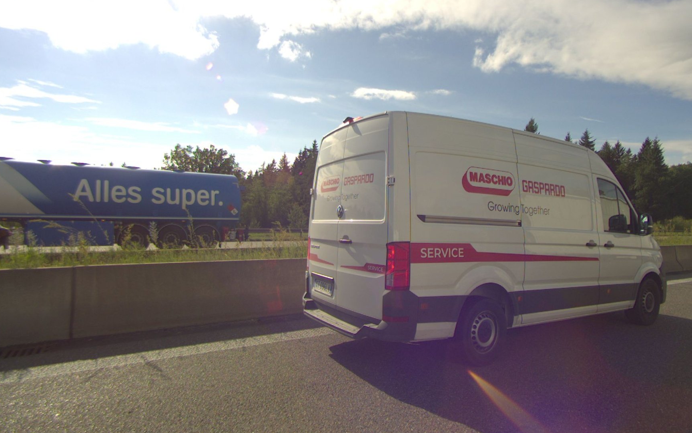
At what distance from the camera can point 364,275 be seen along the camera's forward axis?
340 centimetres

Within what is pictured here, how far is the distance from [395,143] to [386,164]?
0.81 ft

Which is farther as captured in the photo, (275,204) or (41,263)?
(41,263)

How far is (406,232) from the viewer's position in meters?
3.62

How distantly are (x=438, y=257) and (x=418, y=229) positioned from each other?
0.35 m

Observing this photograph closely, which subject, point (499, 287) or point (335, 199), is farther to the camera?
point (499, 287)

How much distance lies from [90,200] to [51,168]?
1590mm

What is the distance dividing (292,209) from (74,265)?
3525mm

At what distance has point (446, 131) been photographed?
13.3 ft

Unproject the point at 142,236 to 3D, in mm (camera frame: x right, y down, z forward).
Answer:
(-2875, 267, 5559)

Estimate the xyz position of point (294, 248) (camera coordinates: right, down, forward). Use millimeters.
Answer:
(-428, 258, 3263)

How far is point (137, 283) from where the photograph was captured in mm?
5404

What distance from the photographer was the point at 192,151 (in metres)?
64.2

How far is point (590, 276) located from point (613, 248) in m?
0.79

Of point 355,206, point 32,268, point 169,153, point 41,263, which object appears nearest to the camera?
point 355,206

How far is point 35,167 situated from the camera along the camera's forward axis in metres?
13.7

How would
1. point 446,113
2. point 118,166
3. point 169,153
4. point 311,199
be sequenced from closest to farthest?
1. point 311,199
2. point 446,113
3. point 118,166
4. point 169,153

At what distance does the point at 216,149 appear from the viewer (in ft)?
207

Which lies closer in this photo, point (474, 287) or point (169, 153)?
point (474, 287)

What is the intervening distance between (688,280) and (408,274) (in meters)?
10.6

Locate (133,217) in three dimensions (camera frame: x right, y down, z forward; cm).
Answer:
(-835, 5, 1540)

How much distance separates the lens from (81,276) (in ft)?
16.6

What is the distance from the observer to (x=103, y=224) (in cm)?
1451
